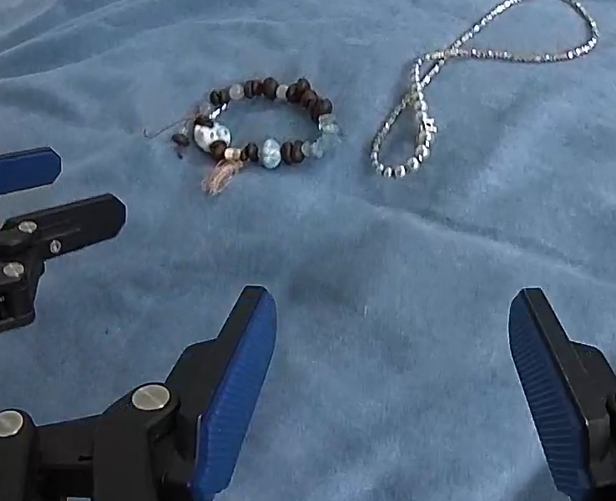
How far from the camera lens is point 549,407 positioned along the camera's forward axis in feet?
0.28

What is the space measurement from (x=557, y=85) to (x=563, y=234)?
0.08m

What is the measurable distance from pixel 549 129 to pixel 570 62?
0.151 ft

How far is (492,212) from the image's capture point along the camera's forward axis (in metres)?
0.18

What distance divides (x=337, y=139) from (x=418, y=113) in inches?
1.47

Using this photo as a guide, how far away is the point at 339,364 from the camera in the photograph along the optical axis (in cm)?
17.5

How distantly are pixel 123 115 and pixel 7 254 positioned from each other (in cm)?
14.4

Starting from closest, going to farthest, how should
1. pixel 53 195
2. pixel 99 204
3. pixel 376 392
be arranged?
pixel 376 392
pixel 99 204
pixel 53 195

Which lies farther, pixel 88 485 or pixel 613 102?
pixel 613 102

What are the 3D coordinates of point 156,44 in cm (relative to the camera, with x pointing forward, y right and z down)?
(29.5, -9.9, -12.4)

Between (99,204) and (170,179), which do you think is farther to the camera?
(170,179)

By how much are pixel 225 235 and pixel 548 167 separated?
0.444ft

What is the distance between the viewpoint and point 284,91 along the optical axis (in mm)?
239

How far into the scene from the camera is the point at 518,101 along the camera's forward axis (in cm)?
20.4

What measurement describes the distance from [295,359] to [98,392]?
9.1cm

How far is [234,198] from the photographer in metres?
0.22

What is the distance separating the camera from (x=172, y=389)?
0.09 m

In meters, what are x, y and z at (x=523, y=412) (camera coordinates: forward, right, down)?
(0.147, 0.065, 0.054)

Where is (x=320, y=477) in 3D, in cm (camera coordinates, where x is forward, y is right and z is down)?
(15.9, 0.2, 7.5)

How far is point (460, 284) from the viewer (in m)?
0.17

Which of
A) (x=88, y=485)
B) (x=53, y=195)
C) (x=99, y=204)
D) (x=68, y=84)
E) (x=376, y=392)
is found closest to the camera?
(x=88, y=485)

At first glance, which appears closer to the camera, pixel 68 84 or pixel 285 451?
pixel 285 451

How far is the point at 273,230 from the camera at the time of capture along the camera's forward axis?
20.9 centimetres
